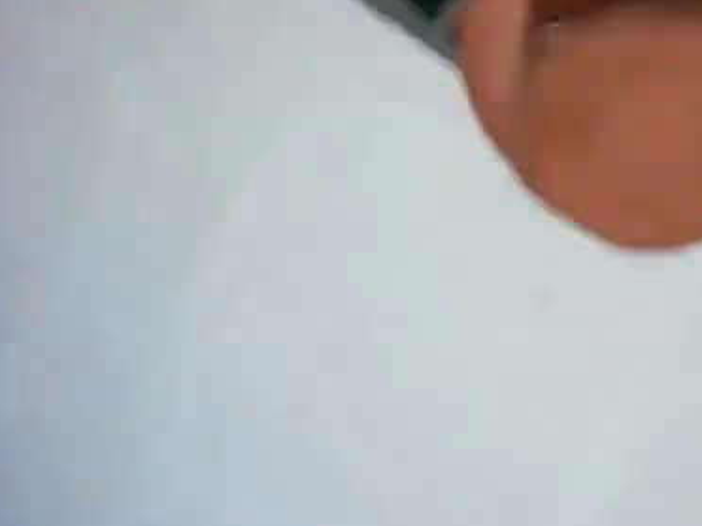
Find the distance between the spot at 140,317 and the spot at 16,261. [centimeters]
roughly 3.5 cm
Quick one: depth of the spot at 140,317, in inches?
roughly 9.4 in
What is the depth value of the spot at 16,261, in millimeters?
roughly 239 mm
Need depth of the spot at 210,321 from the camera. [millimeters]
roughly 238 mm
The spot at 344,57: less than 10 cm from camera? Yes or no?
no
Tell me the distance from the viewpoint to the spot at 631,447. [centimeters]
roughly 23.3 cm
